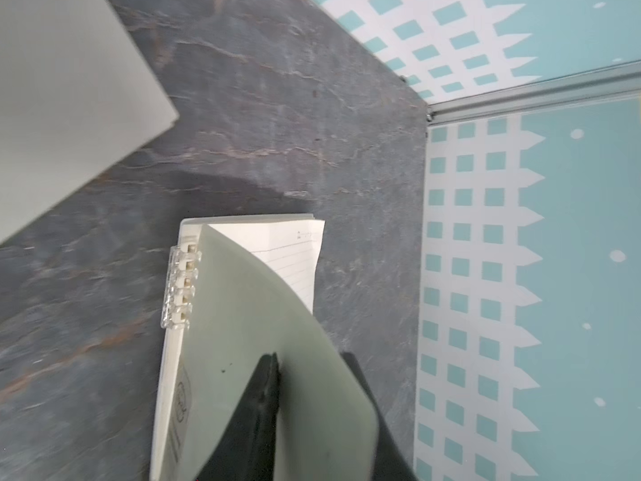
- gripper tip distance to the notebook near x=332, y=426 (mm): 29
